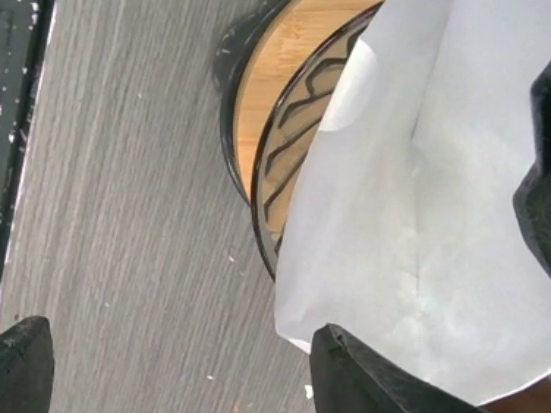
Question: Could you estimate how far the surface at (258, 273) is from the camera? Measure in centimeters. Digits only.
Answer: 35.1

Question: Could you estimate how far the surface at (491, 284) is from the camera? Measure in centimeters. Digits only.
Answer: 15.7

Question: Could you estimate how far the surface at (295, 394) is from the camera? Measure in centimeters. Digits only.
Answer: 38.5

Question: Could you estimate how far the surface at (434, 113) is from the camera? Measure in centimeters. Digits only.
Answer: 14.4

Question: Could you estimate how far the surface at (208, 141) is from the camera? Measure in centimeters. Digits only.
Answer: 31.9

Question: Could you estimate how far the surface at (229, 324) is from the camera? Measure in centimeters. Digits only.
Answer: 35.9

